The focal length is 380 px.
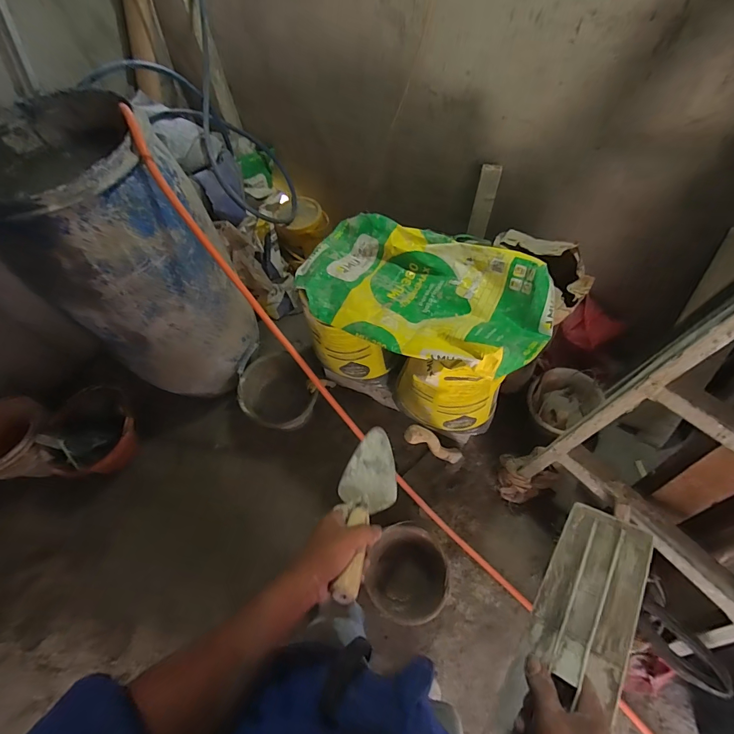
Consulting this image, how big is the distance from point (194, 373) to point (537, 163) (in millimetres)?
1253

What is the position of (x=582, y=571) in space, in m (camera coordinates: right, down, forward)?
(0.260, 0.246, 0.463)

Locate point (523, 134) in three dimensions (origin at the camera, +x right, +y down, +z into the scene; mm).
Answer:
(429, -640, 1055)

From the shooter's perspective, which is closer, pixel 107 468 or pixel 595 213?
pixel 595 213

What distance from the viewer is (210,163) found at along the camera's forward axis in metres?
1.262

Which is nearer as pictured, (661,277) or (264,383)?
(661,277)

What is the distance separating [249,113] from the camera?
4.940ft

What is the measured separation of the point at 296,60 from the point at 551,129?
0.854 m

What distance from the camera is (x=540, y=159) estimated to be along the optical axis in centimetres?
108.3

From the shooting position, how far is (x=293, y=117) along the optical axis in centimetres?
142.7

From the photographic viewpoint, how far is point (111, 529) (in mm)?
1413

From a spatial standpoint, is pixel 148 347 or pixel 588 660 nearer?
pixel 588 660

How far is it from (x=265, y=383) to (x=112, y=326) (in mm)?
617

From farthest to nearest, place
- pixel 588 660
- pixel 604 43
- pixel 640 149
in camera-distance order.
pixel 640 149 > pixel 604 43 > pixel 588 660

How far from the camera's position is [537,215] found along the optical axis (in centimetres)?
119.6

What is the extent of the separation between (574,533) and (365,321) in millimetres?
606

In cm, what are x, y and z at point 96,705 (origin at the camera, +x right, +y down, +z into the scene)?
(-21.6, 27.0, 30.6)

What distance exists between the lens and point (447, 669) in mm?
1127

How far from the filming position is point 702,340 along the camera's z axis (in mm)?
714

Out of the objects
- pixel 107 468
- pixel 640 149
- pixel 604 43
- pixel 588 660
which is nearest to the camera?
pixel 588 660

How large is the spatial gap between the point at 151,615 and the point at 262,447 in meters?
0.632

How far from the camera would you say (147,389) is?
1.657 metres

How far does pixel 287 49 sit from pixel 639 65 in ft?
3.370
